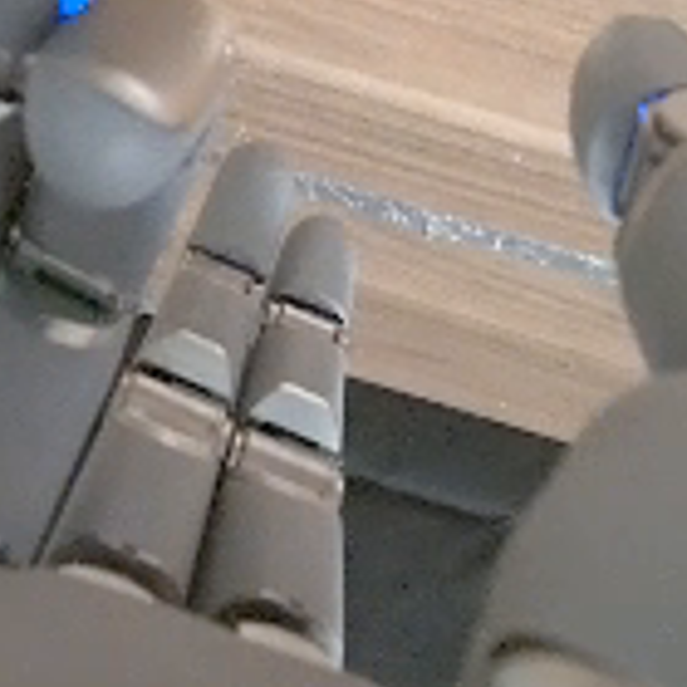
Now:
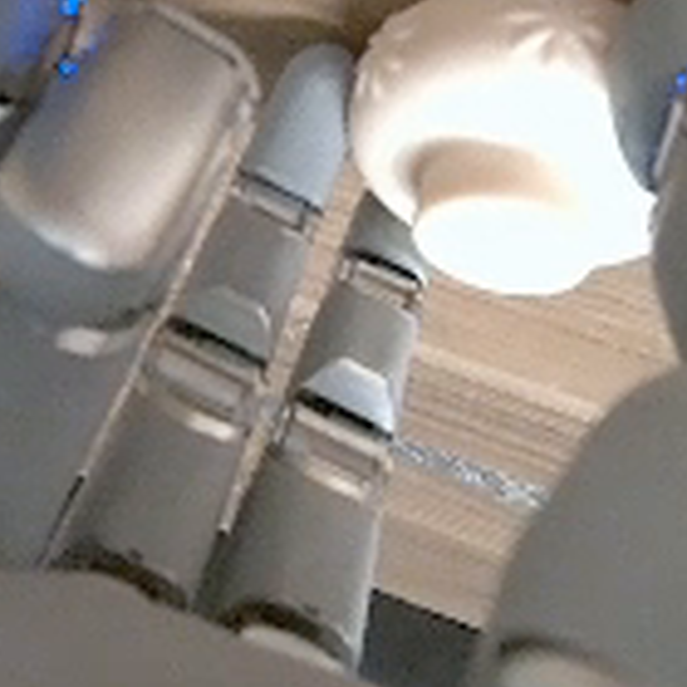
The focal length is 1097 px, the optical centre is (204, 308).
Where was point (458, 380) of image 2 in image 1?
[380, 106]
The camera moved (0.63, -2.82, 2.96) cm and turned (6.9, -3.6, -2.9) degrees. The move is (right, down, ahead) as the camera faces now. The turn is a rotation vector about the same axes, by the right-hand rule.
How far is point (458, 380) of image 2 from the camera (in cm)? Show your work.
Match in image 1: (380, 106)
Lens distortion: small, but non-square pixels can throw off triangulation
Depth ~ 27.0 cm
